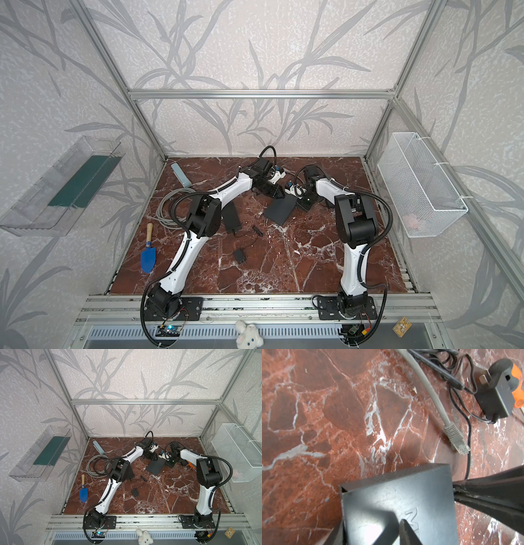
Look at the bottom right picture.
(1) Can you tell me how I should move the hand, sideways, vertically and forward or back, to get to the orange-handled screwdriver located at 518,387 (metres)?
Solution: 0.222 to the right / 0.077 up / 0.157 forward
